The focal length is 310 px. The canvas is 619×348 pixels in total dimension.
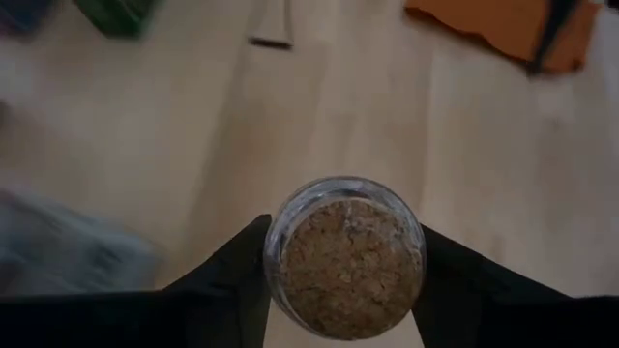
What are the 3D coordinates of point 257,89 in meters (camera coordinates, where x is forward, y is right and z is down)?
(0.365, -0.063, -0.102)

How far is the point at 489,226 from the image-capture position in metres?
0.32

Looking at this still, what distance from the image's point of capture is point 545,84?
37.5cm

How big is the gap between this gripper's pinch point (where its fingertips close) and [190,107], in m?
0.13

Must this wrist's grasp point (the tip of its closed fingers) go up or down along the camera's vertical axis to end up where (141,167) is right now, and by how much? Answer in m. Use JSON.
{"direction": "up", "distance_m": 0.024}

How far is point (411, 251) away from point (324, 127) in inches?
11.49

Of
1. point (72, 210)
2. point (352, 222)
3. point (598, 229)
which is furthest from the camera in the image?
point (598, 229)

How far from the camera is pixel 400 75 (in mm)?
374

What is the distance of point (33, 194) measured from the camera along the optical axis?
6.69 inches

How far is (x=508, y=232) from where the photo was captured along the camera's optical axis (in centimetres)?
31.6

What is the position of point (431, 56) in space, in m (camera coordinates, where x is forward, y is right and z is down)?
(0.384, 0.148, -0.149)

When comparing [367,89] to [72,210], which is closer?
[72,210]

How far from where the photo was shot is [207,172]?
33.2cm

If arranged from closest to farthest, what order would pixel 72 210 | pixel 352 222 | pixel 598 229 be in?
pixel 352 222 < pixel 72 210 < pixel 598 229

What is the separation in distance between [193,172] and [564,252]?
35.5 centimetres

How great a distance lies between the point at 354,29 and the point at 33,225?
37.4cm

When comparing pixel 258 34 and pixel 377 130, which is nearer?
pixel 377 130

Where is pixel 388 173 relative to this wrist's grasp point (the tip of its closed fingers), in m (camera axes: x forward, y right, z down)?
(0.225, 0.072, -0.023)

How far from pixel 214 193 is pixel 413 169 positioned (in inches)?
8.35

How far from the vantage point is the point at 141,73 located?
0.20m

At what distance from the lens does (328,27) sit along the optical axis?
39.6 cm

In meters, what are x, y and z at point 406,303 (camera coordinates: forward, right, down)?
(0.068, 0.021, 0.028)

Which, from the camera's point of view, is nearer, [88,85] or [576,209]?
[88,85]

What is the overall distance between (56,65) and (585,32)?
552mm

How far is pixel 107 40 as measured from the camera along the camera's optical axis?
0.666 feet

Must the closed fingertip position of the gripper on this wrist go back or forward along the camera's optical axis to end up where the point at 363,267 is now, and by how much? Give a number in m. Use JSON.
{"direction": "back", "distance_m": 0.044}

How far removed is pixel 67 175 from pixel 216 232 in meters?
0.15
